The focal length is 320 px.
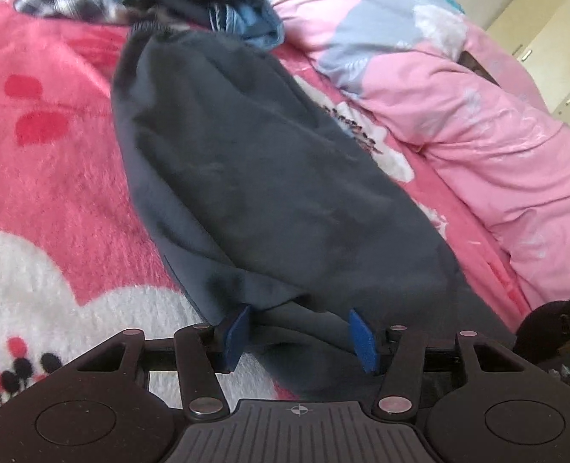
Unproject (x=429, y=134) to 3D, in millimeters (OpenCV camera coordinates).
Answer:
(229, -156, 455)

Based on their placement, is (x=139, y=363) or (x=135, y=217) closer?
(x=139, y=363)

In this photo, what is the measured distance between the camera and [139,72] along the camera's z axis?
0.711ft

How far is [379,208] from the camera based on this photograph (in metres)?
0.29

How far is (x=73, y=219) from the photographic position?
0.15 m

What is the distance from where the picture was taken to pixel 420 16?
44.0cm

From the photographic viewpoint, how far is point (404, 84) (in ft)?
1.41

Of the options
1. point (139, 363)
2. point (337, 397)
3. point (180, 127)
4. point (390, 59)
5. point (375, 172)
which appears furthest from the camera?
point (390, 59)

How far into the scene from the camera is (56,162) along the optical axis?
16.4 cm

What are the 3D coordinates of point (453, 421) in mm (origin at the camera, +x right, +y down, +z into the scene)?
(33, 37, 48)

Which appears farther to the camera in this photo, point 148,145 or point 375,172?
point 375,172

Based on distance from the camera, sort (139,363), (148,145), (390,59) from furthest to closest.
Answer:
(390,59), (148,145), (139,363)

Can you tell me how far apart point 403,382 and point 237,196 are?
160 mm

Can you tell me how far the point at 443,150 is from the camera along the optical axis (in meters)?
0.47

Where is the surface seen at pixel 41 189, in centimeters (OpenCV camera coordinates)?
(-14.5, -2.6, 14.8)

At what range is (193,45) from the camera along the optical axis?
0.924 feet

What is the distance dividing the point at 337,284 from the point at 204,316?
3.59 inches

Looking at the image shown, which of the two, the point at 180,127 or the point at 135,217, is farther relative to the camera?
the point at 180,127

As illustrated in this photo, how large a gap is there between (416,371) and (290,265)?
0.12 m

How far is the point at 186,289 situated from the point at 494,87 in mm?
511

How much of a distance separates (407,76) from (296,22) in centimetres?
24.3

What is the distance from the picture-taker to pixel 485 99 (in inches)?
15.00
